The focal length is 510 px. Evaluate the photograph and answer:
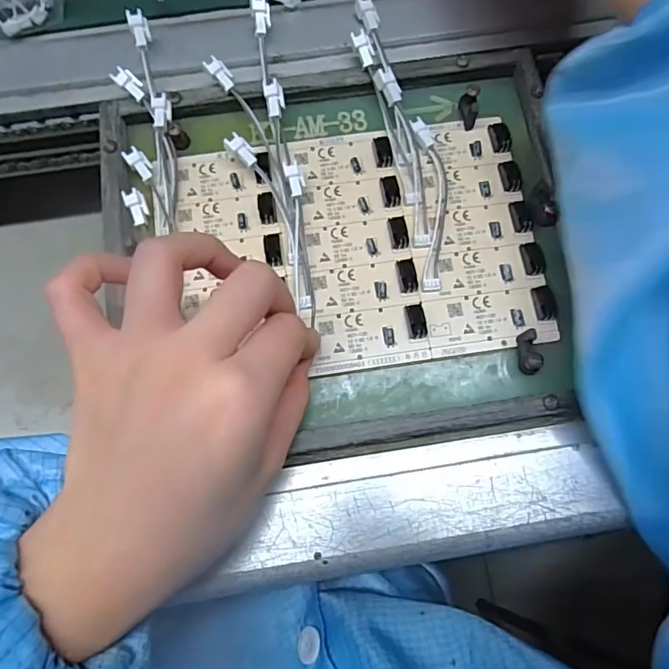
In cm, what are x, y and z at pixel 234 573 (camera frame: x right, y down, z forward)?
(-4.2, 10.1, 21.6)

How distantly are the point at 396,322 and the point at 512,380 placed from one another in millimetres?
63

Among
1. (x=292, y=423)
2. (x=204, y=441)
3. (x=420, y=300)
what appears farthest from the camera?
(x=420, y=300)

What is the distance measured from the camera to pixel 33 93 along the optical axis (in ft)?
0.945

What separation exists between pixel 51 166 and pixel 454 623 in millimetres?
373

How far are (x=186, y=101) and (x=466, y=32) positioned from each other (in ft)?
0.547

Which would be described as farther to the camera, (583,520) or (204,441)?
(583,520)

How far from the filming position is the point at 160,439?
0.168m

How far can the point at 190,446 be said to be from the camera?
165 millimetres

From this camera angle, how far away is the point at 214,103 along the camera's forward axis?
280mm

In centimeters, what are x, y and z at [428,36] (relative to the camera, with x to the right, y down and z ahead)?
(5.5, -17.4, 29.7)

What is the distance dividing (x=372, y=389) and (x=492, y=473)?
0.218 ft

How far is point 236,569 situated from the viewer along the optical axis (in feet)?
0.711

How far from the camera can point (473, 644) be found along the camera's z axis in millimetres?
281

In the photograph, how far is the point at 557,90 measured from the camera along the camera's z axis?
219 millimetres

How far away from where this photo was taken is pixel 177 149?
276 millimetres

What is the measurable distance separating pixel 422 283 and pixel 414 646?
0.677 ft

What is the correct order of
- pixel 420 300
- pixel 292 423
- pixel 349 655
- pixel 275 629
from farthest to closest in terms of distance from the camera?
pixel 275 629, pixel 349 655, pixel 420 300, pixel 292 423

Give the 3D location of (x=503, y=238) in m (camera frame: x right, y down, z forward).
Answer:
(0.089, -0.050, 0.266)

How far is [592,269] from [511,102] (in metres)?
0.126

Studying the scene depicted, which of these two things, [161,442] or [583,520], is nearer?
[161,442]

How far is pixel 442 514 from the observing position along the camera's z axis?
224mm

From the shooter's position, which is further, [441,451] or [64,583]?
[441,451]
